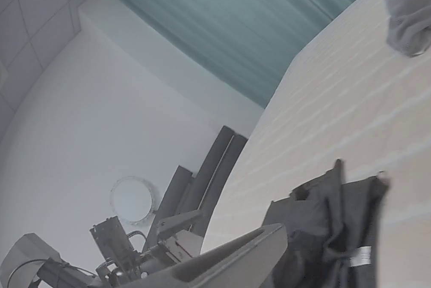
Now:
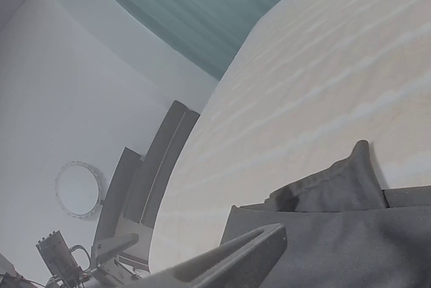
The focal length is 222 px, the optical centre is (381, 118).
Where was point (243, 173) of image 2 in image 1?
[280, 181]
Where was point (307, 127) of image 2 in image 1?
[317, 151]
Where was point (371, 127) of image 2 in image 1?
[346, 151]
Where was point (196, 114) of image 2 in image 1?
[244, 138]
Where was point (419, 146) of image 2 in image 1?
[363, 162]
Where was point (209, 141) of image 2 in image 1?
[256, 161]
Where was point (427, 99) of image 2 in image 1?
[372, 136]
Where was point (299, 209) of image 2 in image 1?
[308, 198]
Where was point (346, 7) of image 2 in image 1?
[349, 61]
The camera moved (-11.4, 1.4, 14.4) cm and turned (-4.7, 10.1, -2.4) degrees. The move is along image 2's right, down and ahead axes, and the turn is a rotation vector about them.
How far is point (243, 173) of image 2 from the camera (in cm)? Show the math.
In image 1: (280, 181)
Lens distortion: too large to triangulate
Depth ≈ 30.7 cm
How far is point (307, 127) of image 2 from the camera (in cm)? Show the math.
In image 1: (317, 151)
Lens distortion: small
Corrected for the turn = (317, 151) rotated by (4.7, -10.1, 2.4) degrees = (272, 130)
Disparity in x = 272 - 307 = -35 px
Pixels from centre = 272 - 381 = -109 px
Depth = (focal length · move right - pixels from centre · move ahead) / disparity = (222 · (-11.4) - (-109) · 14.4) / (-35) = (-2530.8 - (-1569.6)) / (-35) = -961.2 / (-35) = 27.5 cm
